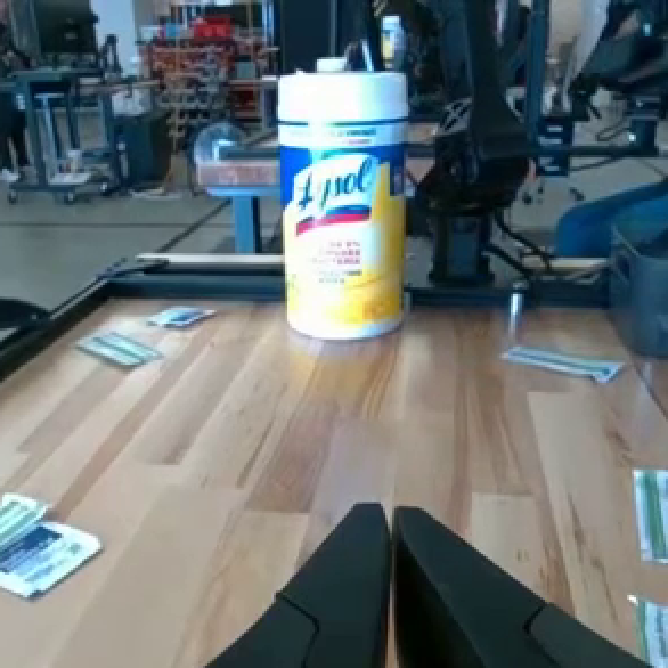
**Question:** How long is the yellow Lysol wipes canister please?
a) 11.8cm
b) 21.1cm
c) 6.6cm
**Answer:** b) 21.1cm

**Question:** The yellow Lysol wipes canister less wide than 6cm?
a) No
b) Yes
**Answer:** a) No

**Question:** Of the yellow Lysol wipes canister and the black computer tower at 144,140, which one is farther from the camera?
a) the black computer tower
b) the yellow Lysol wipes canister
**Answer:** a) the black computer tower

